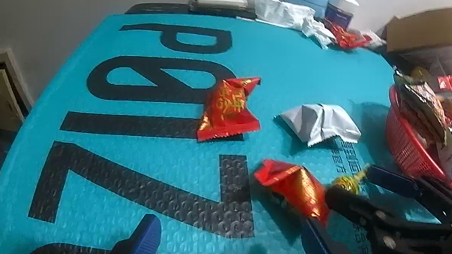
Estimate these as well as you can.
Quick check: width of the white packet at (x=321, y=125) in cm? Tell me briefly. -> Probably around 3.5 centimeters.
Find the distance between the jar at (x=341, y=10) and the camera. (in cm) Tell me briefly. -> The depth is 36.9 centimeters.
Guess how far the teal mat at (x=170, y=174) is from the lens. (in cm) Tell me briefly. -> Its depth is about 17.4 centimeters.
